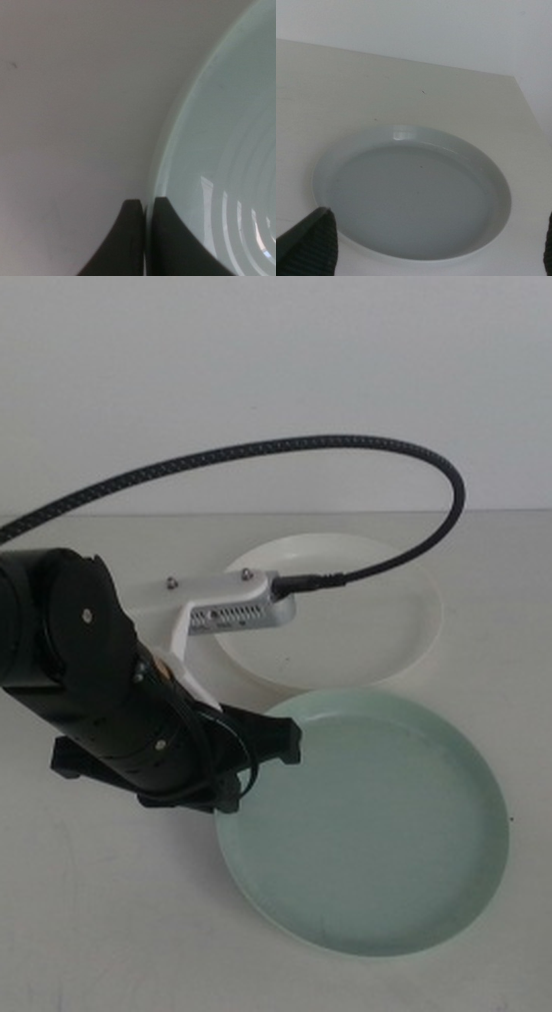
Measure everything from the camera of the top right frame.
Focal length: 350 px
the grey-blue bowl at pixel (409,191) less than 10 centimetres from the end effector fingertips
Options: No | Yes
No
